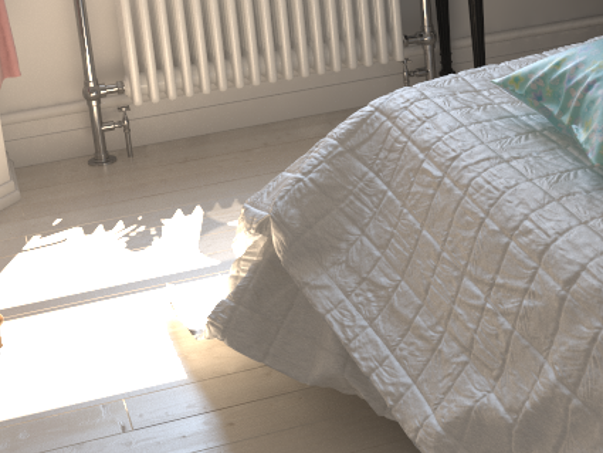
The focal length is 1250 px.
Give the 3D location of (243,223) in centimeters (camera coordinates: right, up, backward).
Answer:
(-10, 1, -226)

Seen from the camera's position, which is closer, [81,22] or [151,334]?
[151,334]

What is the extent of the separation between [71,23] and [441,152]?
190cm

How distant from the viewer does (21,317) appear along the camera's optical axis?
2600 millimetres

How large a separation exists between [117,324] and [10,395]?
11.5 inches

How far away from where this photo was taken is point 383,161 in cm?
197

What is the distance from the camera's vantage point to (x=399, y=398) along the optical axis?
1.68 m

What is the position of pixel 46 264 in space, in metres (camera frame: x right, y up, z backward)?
(-0.57, -0.08, -2.84)

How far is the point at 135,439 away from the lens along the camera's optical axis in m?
2.11

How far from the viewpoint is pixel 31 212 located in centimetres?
318

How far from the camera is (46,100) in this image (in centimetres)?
350

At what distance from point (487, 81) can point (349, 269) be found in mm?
391

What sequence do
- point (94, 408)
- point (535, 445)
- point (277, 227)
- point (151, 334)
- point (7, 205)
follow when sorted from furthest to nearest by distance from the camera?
point (7, 205) → point (151, 334) → point (94, 408) → point (277, 227) → point (535, 445)

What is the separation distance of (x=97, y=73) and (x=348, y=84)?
29.1 inches

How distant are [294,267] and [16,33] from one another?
1.72m

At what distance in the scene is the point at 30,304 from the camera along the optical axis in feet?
8.71

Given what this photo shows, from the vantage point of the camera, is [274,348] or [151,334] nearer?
[274,348]

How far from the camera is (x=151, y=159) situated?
11.4ft

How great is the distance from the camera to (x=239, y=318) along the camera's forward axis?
2.08m

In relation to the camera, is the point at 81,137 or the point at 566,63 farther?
the point at 81,137

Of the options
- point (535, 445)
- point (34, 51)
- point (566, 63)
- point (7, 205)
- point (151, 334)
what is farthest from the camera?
point (34, 51)

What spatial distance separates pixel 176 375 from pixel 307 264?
0.44 m

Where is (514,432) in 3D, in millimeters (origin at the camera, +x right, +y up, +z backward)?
(238, -228, -1436)
